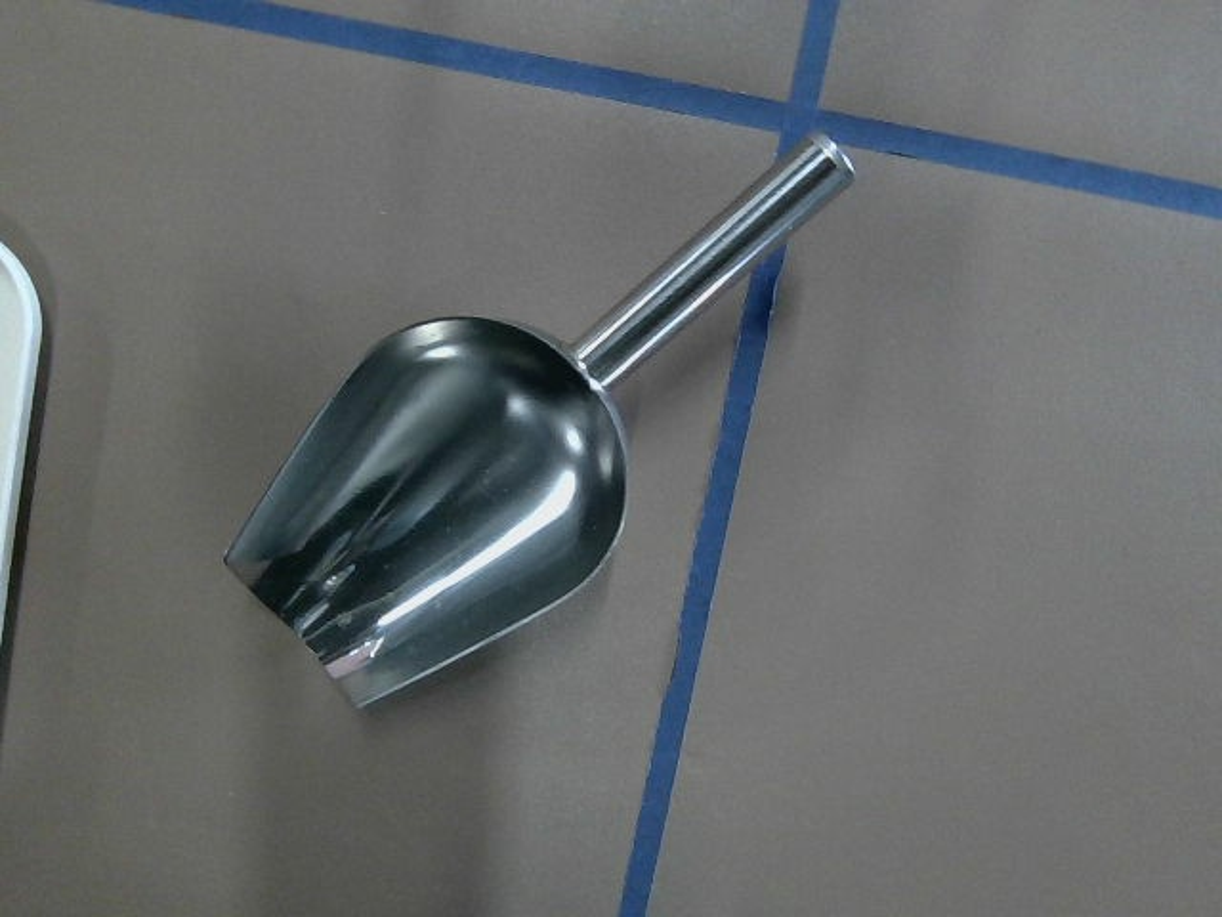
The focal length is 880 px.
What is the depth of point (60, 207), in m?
0.30
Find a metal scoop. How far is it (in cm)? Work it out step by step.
Pixel: (449, 495)
Edge pixels: (297, 633), (830, 142)
Apparent span = sqrt((830 - 297)**2 + (633 - 142)**2) = 725 px
Physical span ~ 22.9 cm
Distance from the camera = focal length * physical span / apparent span = 880 * 22.9 / 725 = 27.8 cm
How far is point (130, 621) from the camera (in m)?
0.32
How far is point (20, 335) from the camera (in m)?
0.30
